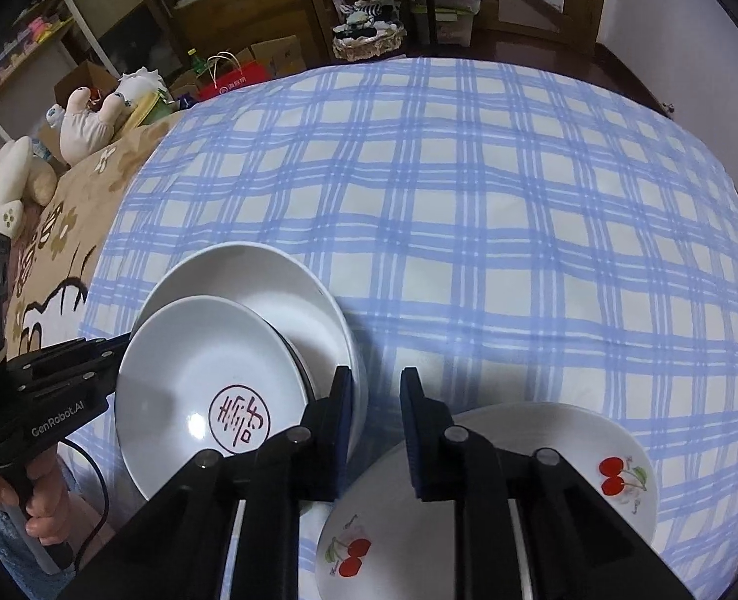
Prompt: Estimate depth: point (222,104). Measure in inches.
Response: approx. 13 in

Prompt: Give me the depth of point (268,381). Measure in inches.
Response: approx. 5 in

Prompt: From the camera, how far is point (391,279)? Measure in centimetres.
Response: approx. 19 cm

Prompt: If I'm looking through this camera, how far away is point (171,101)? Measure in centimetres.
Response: approx. 69 cm

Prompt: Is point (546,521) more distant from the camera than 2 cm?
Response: yes

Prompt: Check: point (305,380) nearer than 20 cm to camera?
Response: yes

